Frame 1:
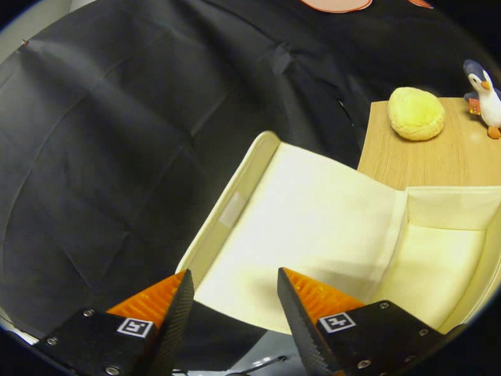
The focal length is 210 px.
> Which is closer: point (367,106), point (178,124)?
point (178,124)
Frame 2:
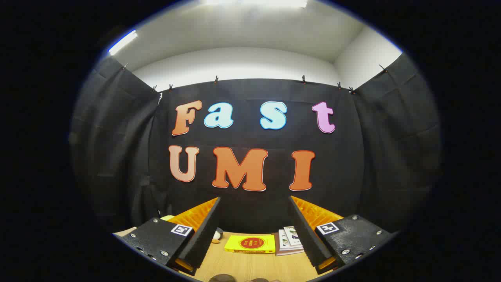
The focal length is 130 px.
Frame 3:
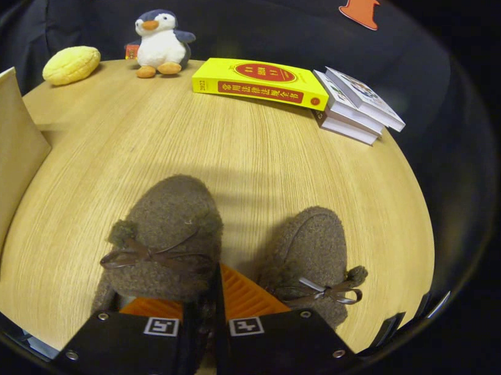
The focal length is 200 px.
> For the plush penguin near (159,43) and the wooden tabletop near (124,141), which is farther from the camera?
the plush penguin
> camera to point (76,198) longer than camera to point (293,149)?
no
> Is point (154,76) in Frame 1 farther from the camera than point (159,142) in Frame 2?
no
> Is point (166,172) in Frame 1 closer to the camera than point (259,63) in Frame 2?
yes
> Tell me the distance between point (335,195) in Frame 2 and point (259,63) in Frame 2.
68.1 inches
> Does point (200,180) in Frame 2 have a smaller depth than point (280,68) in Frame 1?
no
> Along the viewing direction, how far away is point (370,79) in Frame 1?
26.1 inches
